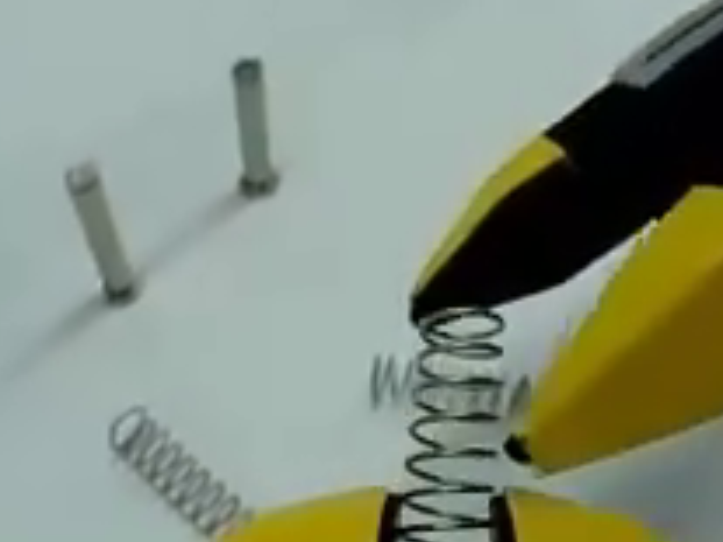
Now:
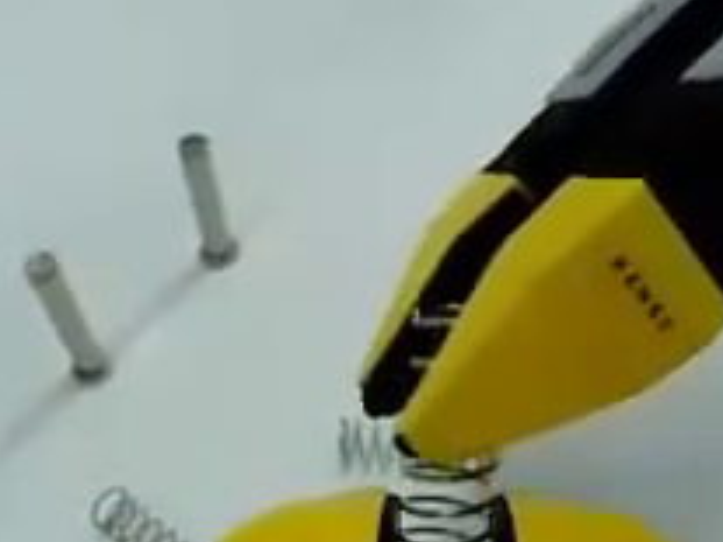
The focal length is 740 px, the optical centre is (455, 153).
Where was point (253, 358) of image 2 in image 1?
[288, 289]
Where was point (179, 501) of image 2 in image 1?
[203, 427]
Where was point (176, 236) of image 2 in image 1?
[218, 161]
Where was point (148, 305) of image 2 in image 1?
[184, 229]
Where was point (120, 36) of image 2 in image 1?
out of view
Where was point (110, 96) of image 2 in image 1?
[156, 23]
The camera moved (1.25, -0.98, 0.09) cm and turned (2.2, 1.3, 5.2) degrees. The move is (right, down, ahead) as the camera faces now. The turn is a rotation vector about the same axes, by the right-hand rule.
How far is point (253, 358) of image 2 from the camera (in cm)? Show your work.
Match in image 1: (288, 289)
Lens distortion: too large to triangulate
Depth: about 25.4 cm
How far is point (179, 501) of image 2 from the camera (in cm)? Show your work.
Match in image 1: (203, 427)
Lens distortion: too large to triangulate
Depth: about 20.7 cm
